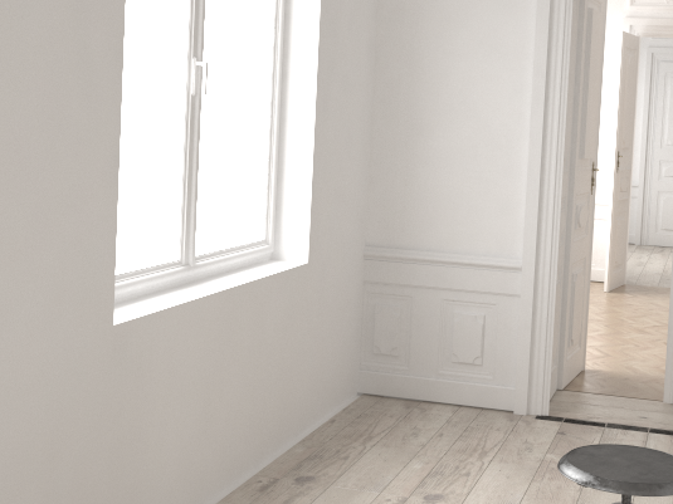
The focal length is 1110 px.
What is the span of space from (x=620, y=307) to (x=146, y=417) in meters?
6.30

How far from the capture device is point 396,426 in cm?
556

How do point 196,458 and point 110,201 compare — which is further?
point 196,458

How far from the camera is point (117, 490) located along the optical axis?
374 centimetres

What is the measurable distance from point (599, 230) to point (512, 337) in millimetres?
5224

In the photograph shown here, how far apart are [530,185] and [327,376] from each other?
4.67ft

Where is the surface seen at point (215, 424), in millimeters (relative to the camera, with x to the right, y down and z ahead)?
(-464, 665, 4422)

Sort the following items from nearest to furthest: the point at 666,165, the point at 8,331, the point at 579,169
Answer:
the point at 8,331 → the point at 579,169 → the point at 666,165

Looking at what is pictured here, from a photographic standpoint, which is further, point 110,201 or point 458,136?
point 458,136

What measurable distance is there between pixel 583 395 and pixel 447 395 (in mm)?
870

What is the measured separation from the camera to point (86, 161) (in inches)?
132

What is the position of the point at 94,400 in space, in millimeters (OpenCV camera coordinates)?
(-742, 455, 3545)

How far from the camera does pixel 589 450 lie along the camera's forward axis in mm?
3284

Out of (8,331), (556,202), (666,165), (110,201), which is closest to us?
(8,331)

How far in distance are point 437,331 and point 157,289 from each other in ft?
6.99

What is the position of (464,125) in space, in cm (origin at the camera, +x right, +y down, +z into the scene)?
(68, -67, 583)

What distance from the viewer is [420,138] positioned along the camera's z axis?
233 inches

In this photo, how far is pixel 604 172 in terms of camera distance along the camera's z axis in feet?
35.1

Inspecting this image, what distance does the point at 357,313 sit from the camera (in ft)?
19.8

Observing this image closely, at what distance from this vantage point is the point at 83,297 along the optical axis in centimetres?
342

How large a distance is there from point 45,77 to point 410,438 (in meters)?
2.88

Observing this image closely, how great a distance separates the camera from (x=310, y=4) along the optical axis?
16.8 ft
